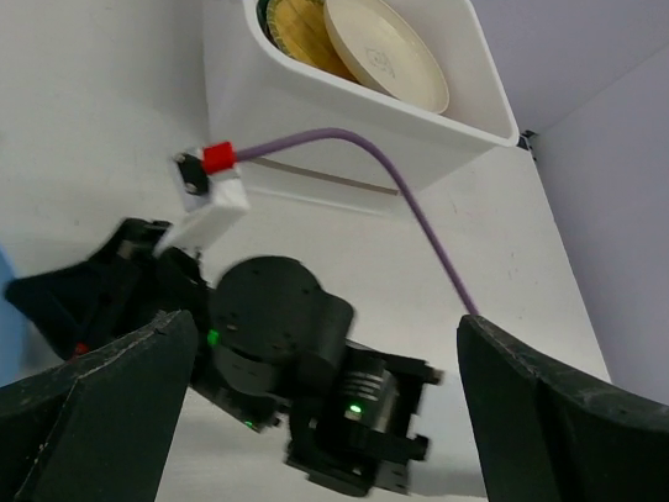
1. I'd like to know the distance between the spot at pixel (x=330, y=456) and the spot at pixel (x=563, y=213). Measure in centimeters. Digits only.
83.8
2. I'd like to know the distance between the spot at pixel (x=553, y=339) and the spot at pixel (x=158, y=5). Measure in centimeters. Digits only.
70.2
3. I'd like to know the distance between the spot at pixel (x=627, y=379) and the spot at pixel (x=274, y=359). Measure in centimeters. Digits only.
78.8
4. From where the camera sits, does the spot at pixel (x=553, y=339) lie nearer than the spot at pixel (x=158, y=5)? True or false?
false
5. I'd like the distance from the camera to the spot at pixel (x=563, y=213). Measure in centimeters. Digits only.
94.8
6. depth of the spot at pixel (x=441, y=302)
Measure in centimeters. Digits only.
62.2
